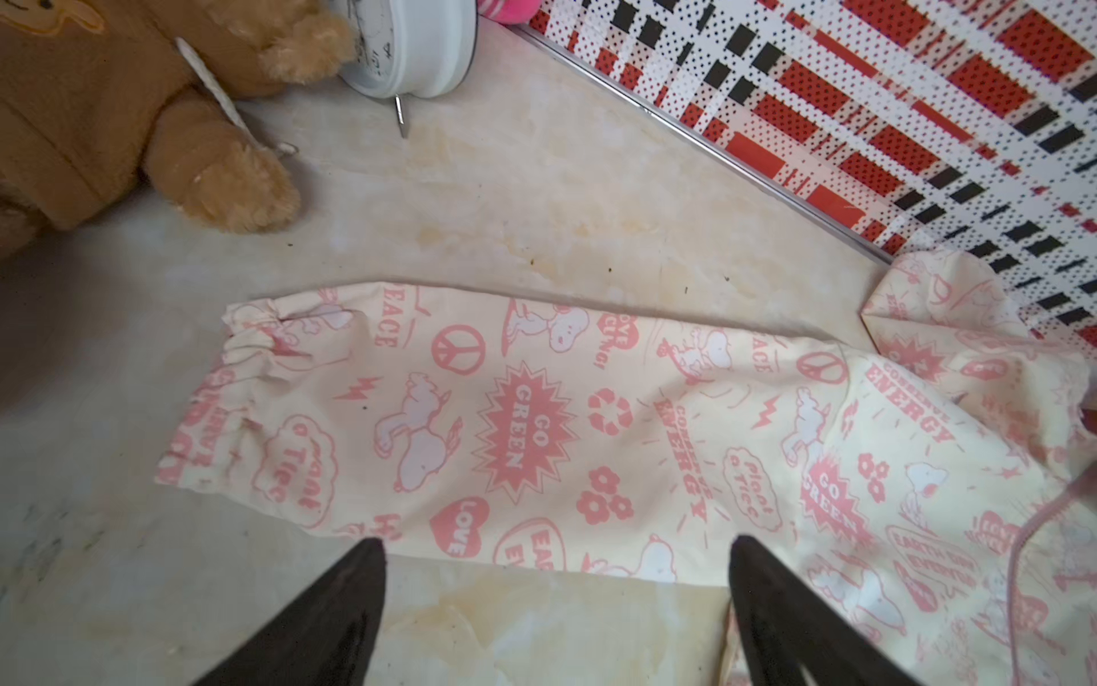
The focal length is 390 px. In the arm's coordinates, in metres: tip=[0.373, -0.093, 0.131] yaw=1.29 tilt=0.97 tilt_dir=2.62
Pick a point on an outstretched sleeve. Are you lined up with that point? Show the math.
Outstretched sleeve: at (476, 429)
Going straight down, the gripper lands at: (480, 550)
Error right in the picture ≈ -0.006 m
Error up in the picture ≈ 0.057 m
Picture right, in the arm's axes = (cos(yaw), sin(yaw)) = (cos(1.29), sin(1.29)) = (0.277, 0.961)
Picture up, in the arm's axes = (-sin(yaw), cos(yaw)) = (-0.961, 0.277)
Move = error right · picture right + error up · picture up = -0.006 · (0.277, 0.961) + 0.057 · (-0.961, 0.277) = (-0.056, 0.010) m
New position = tip + move = (0.373, -0.093) + (-0.056, 0.010) = (0.317, -0.083) m
Distance to move = √((-0.056)² + 0.010²) = 0.057 m
Lined up (within 0.02 m)? 0.057 ≥ 0.02, so no
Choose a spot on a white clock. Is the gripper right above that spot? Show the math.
White clock: at (409, 47)
Going straight down, the gripper lands at: (480, 550)
Error right in the picture ≈ -0.070 m
Error up in the picture ≈ 0.244 m
Picture right, in the arm's axes = (cos(yaw), sin(yaw)) = (cos(1.29), sin(1.29)) = (0.277, 0.961)
Picture up, in the arm's axes = (-sin(yaw), cos(yaw)) = (-0.961, 0.277)
Move = error right · picture right + error up · picture up = -0.070 · (0.277, 0.961) + 0.244 · (-0.961, 0.277) = (-0.254, 0.000) m
New position = tip + move = (0.373, -0.093) + (-0.254, 0.000) = (0.119, -0.093) m
Distance to move = √((-0.254)² + 0.000²) = 0.254 m
Lined up (within 0.02 m)? 0.254 ≥ 0.02, so no
